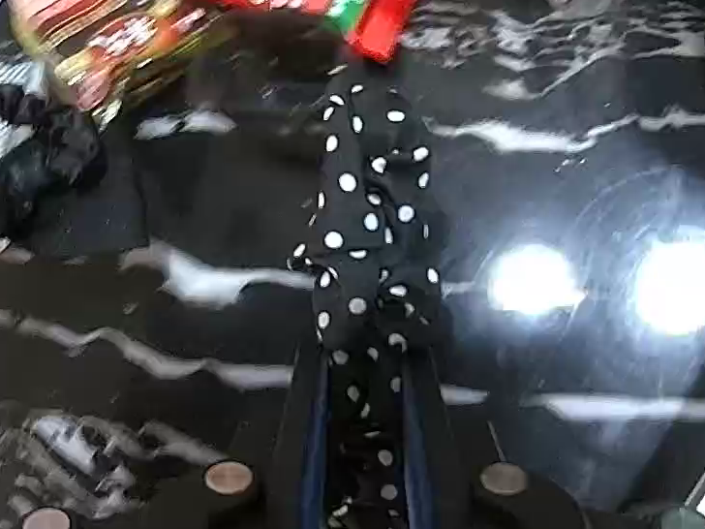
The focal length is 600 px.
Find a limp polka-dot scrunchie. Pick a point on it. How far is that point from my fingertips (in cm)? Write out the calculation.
Where the fingertips would meet: pixel (364, 366), depth ~ 12.9 cm
Limp polka-dot scrunchie: pixel (365, 250), depth ~ 12.5 cm
Forward = object depth - fingertip depth = 12.5 - 12.9 = -0.4 cm
Right of the fingertips ~ 0.0 cm
Down from the fingertips ~ -2.6 cm
Straight-line distance = sqrt(forward**2 + right**2 + down**2) = sqrt((-0.4)**2 + 0.0**2 + (-2.6)**2) = 2.6 cm
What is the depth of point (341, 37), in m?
0.18
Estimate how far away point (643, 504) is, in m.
0.15
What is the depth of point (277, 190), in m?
0.20
